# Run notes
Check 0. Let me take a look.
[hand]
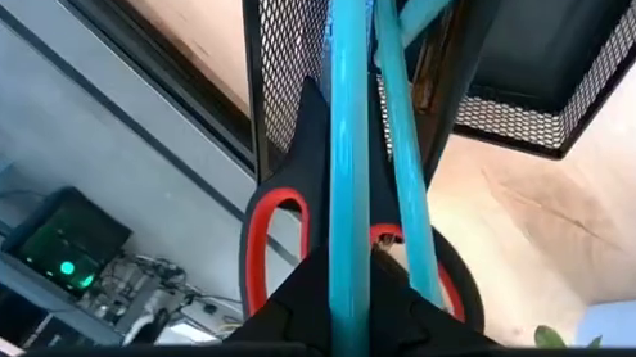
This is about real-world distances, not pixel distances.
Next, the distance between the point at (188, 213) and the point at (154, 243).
0.54 metres
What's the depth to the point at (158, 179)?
1.95 metres
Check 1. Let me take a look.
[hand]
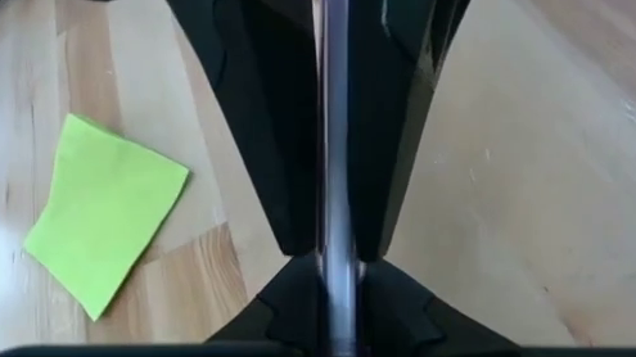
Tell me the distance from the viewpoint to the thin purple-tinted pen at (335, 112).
0.08 metres
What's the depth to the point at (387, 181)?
0.07 metres
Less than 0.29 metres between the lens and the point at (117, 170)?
yes
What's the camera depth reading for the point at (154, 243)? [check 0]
2.46 metres
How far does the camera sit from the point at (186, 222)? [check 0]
2.17 metres
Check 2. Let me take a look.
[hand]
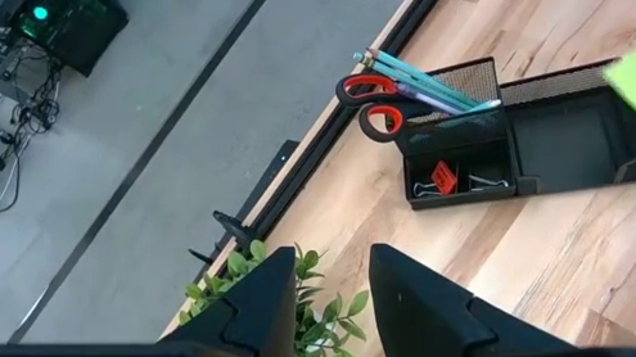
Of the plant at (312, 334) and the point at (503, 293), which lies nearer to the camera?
the plant at (312, 334)
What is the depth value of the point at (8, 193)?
2.37 metres
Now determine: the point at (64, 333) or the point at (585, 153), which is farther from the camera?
the point at (64, 333)
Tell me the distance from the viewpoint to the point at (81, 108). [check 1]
0.23 metres
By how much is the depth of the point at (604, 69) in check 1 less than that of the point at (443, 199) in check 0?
0.12 metres
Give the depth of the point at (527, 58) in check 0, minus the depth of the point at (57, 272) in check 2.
-1.78 metres
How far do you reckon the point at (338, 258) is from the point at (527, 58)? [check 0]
0.14 metres
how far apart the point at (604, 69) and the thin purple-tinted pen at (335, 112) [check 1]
0.10 metres
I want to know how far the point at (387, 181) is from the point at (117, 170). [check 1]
0.16 metres
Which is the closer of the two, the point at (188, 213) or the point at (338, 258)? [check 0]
the point at (338, 258)
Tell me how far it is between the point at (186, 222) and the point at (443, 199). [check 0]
2.07 metres
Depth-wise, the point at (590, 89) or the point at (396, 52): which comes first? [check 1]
the point at (396, 52)
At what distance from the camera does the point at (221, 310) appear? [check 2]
0.07 metres
